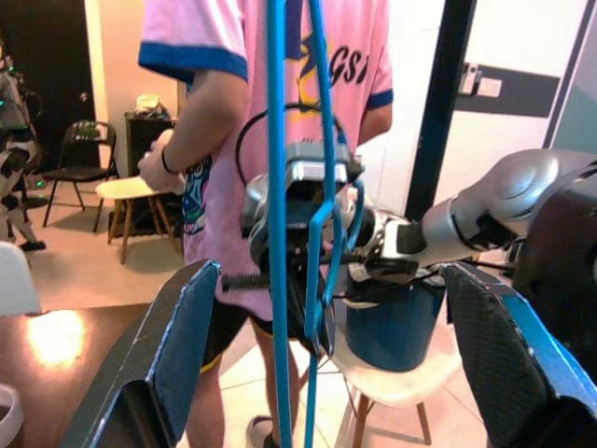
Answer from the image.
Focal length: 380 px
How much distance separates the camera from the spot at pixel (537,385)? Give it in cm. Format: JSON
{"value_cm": 6.6}
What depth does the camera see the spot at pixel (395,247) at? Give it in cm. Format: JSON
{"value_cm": 41.3}
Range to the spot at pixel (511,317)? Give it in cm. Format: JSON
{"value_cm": 7.7}
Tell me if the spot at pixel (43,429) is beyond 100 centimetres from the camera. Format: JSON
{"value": false}
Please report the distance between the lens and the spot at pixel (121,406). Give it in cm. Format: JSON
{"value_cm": 6.2}
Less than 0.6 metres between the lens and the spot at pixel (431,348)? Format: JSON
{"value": false}
